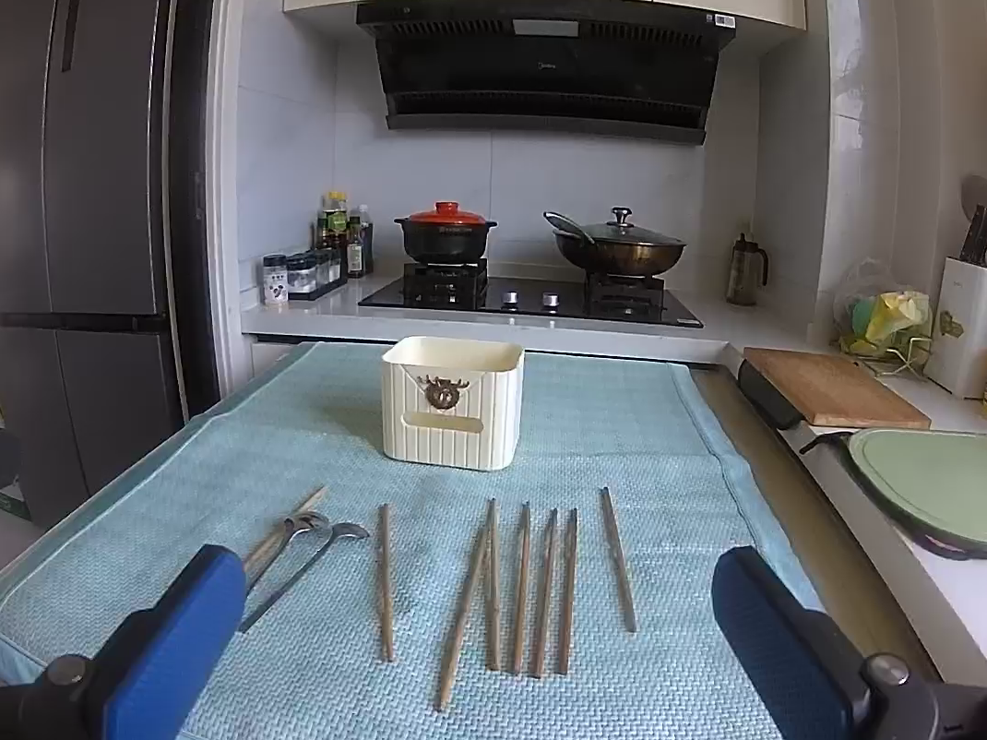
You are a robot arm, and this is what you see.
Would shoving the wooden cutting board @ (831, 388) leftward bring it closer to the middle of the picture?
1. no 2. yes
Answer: 2.
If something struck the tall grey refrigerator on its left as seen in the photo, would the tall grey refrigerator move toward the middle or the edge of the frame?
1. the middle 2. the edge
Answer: 1.
